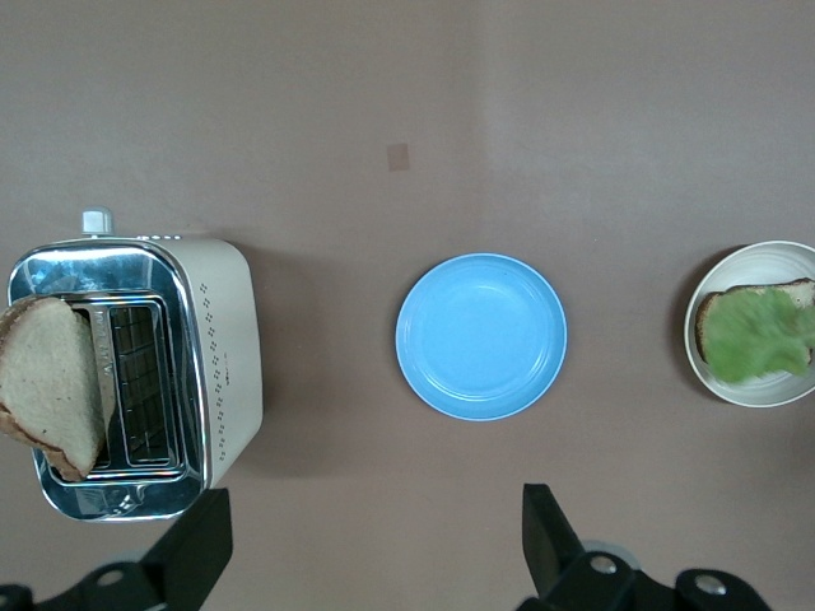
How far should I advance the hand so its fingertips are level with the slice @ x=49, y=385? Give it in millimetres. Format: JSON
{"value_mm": 213}
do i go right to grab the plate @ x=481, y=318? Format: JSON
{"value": true}
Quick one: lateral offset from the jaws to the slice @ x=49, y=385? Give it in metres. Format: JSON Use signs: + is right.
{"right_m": -0.271}
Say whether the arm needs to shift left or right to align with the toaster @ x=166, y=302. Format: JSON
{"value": "left"}
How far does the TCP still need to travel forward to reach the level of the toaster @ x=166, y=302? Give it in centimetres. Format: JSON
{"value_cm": 24.4}
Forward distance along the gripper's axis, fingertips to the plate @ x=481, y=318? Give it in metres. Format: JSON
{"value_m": 0.423}
